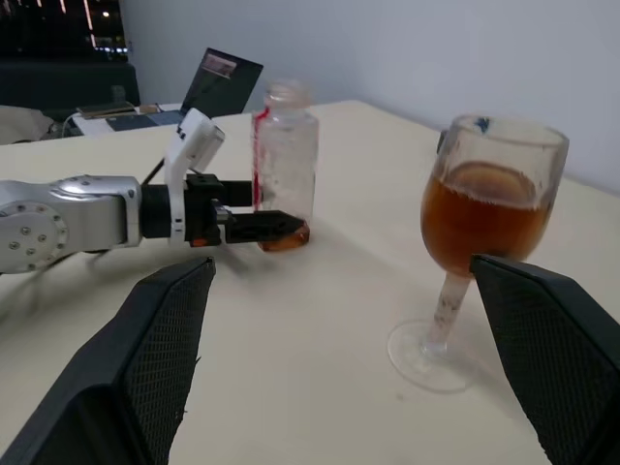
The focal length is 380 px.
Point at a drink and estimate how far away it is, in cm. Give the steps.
Position in the image: (480, 210)
Edges: (422, 232), (535, 198)
Size in the image = sqrt((535 - 422)**2 + (232 - 198)**2) = 118 px
Actual size ~ 5.9 cm
Depth = focal length * actual size / size in the image = 380 * 5.9 / 118 = 19.0 cm
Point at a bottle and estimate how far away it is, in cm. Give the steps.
Position in the image: (285, 128)
Edges: (285, 80), (285, 249)
Size in the image = 249 - 80 = 169 px
Actual size ~ 14.4 cm
Depth = focal length * actual size / size in the image = 380 * 14.4 / 169 = 32.4 cm
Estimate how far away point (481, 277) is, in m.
0.099
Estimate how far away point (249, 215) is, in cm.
31.7
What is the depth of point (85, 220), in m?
0.268
